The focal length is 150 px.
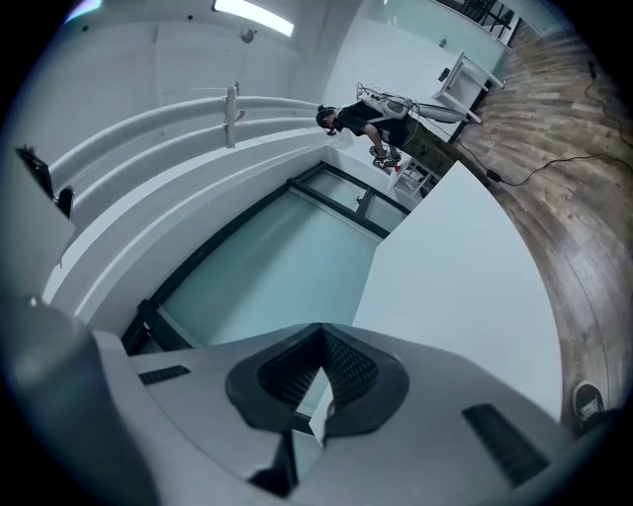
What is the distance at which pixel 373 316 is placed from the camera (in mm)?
445

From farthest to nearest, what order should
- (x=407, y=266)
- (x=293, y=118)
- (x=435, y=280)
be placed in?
(x=293, y=118), (x=407, y=266), (x=435, y=280)

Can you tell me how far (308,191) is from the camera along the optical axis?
1.414 m

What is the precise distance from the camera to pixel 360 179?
1953mm

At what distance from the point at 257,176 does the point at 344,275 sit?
971 millimetres

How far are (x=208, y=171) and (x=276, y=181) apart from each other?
59.5 cm

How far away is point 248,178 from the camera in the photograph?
2.965 ft

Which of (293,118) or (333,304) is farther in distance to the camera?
(293,118)

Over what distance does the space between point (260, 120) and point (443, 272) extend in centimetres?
142.1

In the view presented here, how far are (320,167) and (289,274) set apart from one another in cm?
157.6

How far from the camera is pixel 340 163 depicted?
6.246 ft

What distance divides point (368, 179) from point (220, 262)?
199.5cm

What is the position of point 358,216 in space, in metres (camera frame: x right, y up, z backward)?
(0.373, 0.337, -1.412)

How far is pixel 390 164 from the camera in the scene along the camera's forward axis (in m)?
1.954

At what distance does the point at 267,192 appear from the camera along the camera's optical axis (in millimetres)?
1220

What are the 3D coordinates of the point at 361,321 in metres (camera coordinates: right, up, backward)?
(0.148, -0.252, -0.497)

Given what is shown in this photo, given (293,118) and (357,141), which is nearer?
(293,118)

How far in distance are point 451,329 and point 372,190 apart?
2.118 metres

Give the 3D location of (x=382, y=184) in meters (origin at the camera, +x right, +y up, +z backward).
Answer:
(0.854, 0.927, -1.877)

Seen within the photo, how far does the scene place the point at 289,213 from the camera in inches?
50.48

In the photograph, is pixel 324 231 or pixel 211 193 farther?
pixel 324 231

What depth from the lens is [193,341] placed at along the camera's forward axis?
56.1cm

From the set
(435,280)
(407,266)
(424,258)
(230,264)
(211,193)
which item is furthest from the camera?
(230,264)
